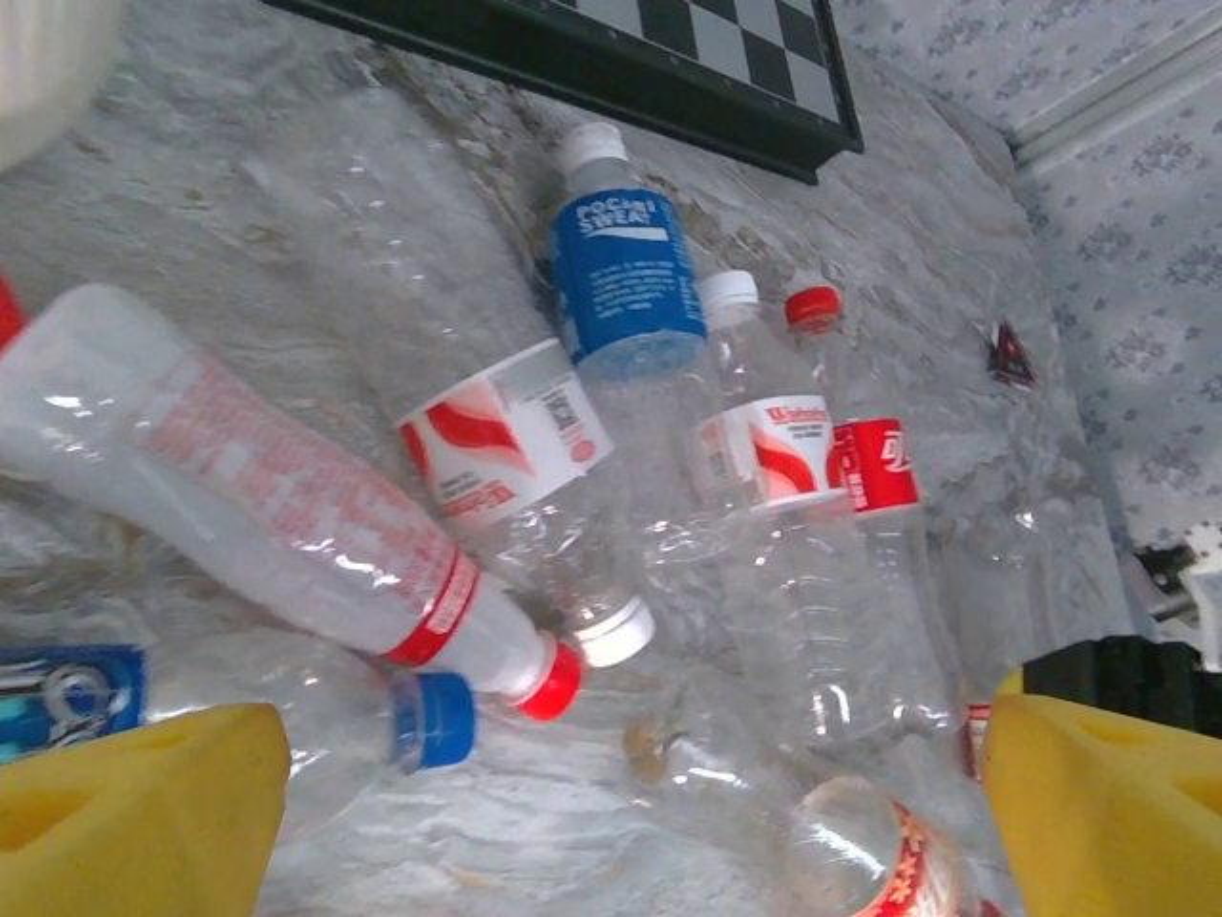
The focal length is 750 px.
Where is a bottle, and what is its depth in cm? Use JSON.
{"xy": [121, 411], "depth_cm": 19.2}
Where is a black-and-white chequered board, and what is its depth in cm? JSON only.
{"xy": [757, 42], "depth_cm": 44.7}
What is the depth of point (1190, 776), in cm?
6.9
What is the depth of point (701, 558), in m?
0.375
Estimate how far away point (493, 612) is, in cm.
26.2
